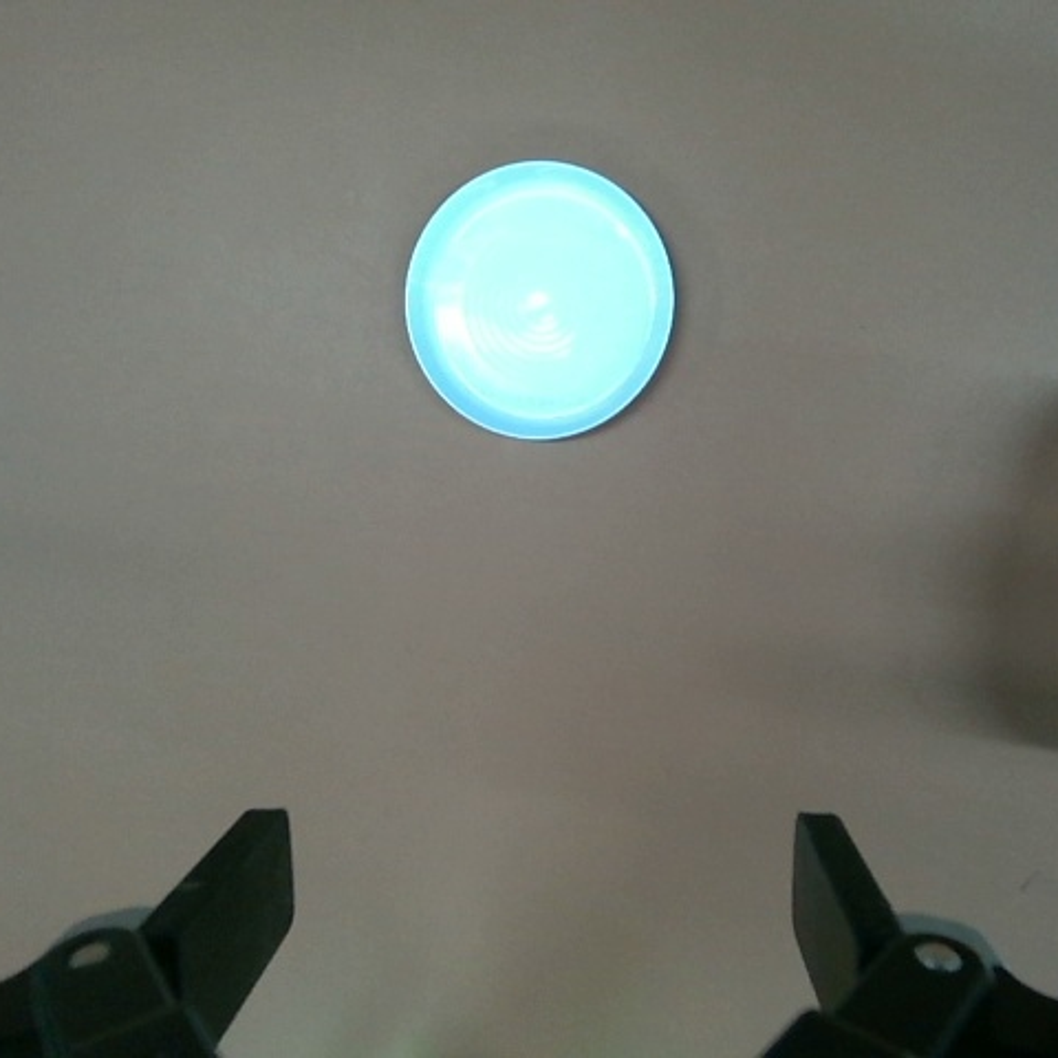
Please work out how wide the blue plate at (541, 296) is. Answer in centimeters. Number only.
18.6
